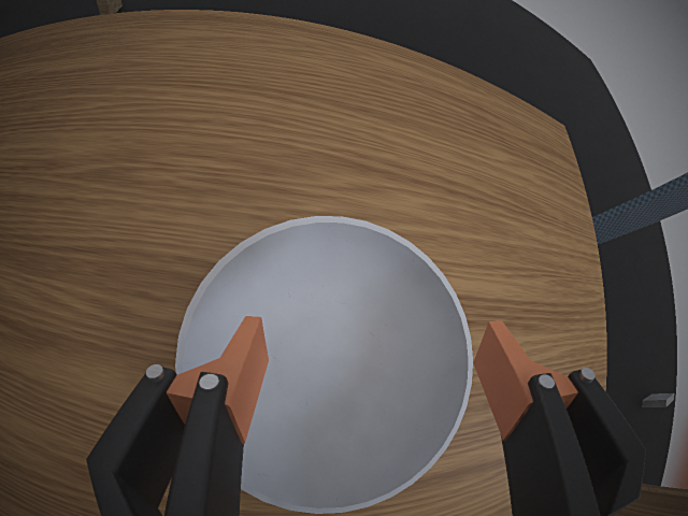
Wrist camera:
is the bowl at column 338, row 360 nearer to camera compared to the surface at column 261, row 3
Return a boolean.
true

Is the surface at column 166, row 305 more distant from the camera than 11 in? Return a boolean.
false

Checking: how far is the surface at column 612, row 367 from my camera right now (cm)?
I'd estimate 148.3 cm.

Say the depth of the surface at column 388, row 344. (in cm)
16.4 cm.

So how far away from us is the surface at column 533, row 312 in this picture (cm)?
Around 20.8 cm.

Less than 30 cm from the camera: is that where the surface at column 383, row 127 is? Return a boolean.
true

